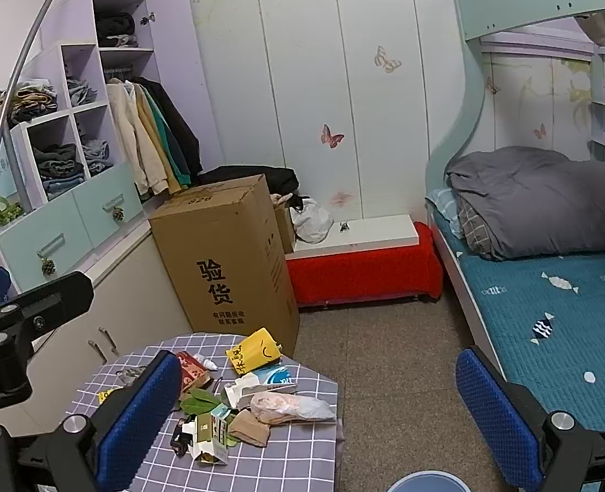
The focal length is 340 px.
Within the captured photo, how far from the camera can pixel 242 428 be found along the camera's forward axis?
1.542 ft

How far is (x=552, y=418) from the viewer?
0.201 ft

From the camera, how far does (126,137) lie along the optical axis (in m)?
1.283

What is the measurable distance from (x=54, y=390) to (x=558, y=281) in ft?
5.737

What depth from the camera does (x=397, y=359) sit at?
1.448 meters

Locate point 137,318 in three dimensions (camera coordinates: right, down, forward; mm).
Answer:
(-642, 274, 1186)

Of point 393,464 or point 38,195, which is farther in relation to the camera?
point 393,464

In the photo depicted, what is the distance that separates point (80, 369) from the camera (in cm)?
85.4

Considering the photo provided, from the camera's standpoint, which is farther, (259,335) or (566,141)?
(566,141)

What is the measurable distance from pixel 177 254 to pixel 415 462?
1223mm

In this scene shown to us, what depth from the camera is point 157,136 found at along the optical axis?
4.593 ft

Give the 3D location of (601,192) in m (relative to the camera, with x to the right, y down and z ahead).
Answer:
(1.261, -0.238, 1.016)

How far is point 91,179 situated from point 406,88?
1.535 m

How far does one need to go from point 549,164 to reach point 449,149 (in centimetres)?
55.9

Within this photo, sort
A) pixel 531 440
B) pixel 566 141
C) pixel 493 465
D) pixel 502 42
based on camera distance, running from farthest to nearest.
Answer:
1. pixel 566 141
2. pixel 502 42
3. pixel 493 465
4. pixel 531 440

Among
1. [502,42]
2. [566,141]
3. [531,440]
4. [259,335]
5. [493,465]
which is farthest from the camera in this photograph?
[566,141]

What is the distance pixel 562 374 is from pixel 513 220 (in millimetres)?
659

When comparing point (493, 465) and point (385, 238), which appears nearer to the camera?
point (493, 465)

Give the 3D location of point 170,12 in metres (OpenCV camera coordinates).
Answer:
(-0.736, -1.273, 1.440)

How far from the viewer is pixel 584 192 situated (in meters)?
1.048

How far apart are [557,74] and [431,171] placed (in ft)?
3.322

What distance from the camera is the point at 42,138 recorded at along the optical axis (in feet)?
3.169

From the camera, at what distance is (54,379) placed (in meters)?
0.741
